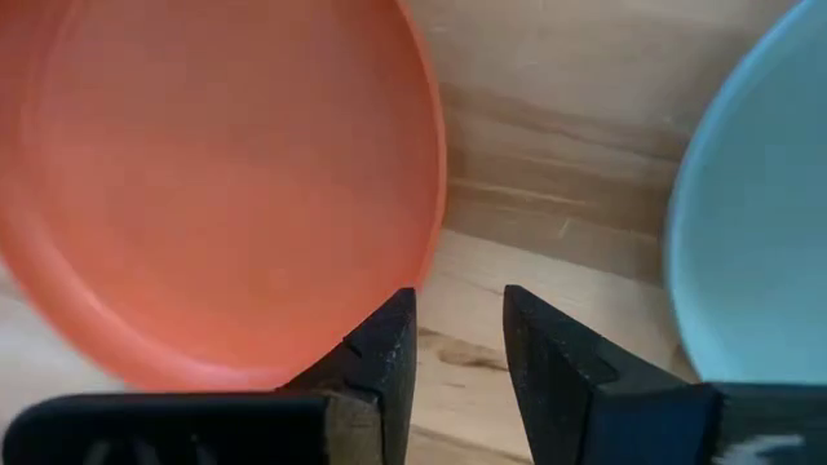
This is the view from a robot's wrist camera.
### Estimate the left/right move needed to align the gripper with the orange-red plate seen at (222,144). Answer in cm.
left 9.4 cm

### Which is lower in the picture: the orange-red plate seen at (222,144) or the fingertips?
the fingertips

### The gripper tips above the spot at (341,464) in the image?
yes

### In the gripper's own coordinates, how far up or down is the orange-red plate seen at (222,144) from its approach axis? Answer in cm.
up 3.0 cm

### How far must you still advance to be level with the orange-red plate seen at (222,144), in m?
0.080 m

